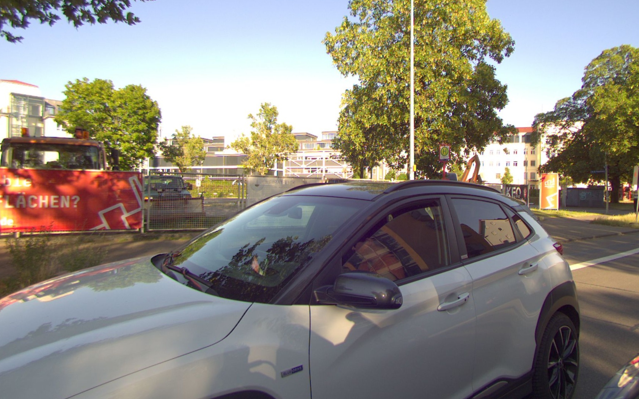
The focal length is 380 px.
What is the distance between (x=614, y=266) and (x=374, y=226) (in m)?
7.05

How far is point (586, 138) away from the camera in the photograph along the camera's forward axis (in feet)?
125

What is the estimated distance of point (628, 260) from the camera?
8.57m

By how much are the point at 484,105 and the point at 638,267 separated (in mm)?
9873

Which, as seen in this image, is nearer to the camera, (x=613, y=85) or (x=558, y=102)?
(x=613, y=85)

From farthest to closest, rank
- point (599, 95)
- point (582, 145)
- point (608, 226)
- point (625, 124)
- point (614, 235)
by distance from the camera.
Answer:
point (582, 145) > point (599, 95) > point (625, 124) > point (608, 226) > point (614, 235)

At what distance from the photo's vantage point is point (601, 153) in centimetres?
3265

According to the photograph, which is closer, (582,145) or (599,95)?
(599,95)

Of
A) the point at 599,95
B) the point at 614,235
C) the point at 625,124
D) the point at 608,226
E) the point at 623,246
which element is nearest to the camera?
the point at 623,246

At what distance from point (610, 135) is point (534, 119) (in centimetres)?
1935

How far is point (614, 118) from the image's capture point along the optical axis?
2165 centimetres

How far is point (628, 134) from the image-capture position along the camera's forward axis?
2138cm

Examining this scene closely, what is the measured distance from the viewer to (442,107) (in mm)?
18187

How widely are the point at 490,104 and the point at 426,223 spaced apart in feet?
43.7

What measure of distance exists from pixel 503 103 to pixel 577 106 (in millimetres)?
27965

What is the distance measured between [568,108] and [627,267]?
3751 centimetres

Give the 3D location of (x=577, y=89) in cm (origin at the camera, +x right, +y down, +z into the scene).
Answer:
(2695, -1107, 3845)

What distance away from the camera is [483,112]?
1662 centimetres

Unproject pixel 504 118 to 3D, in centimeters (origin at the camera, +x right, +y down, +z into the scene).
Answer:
(822, -346, 1649)

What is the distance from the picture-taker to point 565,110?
38075 millimetres

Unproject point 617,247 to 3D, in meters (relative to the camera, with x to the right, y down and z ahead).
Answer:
(8.59, 1.32, 10.74)

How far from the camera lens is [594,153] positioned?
110 feet

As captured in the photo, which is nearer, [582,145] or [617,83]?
[617,83]
